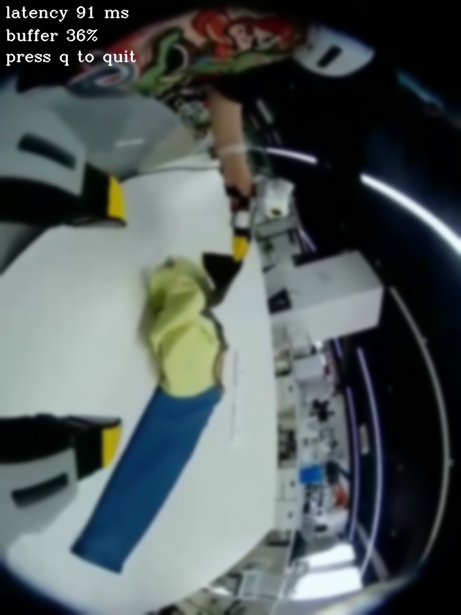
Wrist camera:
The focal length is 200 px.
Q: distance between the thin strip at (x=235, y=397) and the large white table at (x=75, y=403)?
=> roughly 18.7 inches
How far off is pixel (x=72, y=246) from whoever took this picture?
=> Estimated at 8.1 inches.
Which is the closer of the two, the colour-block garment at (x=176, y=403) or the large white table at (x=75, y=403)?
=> Looks like the large white table.
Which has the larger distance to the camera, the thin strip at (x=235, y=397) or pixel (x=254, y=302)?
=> Pixel (x=254, y=302), I'd say.
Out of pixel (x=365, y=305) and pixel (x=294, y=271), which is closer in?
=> Closer: pixel (x=365, y=305)
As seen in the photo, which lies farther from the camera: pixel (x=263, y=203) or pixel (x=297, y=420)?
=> It's pixel (x=297, y=420).
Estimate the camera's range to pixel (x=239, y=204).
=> Estimated at 14.4 inches.
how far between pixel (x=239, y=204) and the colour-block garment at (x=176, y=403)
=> It comes to 15.7 inches.
